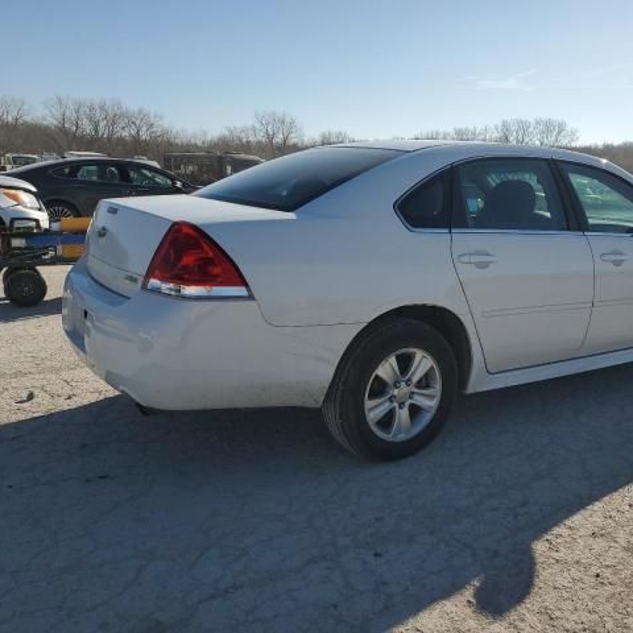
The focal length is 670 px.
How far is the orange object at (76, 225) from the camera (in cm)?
726.2
